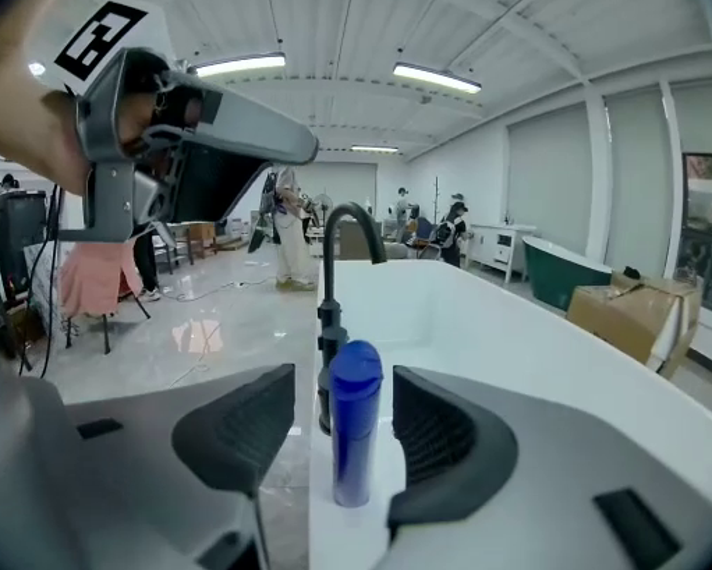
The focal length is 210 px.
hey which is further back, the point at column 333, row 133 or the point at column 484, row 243 The point at column 333, row 133.
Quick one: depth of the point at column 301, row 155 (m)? Roughly 0.12 metres.
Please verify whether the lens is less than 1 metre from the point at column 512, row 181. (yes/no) No.
